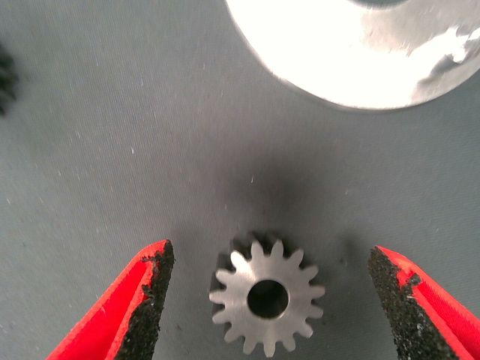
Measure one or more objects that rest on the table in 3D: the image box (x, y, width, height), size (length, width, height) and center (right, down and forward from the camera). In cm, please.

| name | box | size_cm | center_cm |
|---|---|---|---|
| small metal gear | [209, 240, 116, 117] | [3.9, 3.9, 2.5] | [0.9, 4.2, 11.5] |

